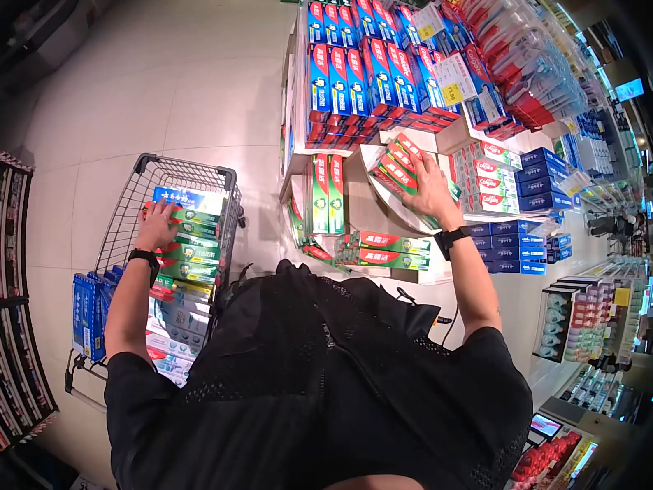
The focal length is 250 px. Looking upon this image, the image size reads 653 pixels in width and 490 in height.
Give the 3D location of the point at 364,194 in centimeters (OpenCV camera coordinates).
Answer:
(15.2, -20.0, 97.8)

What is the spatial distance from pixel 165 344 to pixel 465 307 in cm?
68.9

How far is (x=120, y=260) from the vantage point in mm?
639

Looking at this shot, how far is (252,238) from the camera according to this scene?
145.6 centimetres

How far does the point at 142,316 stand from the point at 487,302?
617mm

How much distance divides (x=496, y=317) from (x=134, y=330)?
0.613 meters

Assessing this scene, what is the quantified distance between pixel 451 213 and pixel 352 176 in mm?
546

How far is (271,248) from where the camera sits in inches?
58.53

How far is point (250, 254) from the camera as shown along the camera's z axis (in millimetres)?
1452

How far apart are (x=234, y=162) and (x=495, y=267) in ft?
4.931

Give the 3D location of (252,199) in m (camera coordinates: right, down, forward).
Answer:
(-0.444, -0.278, 1.467)

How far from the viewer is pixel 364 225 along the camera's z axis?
3.229ft

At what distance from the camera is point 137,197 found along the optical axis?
2.237ft

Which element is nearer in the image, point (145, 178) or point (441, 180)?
point (441, 180)

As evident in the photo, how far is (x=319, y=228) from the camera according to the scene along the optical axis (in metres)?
0.715

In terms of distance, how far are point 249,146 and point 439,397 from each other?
1609 mm

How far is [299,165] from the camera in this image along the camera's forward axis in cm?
88.3

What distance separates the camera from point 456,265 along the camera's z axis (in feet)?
1.539

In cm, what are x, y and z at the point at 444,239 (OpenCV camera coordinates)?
(25.6, -1.2, 50.5)
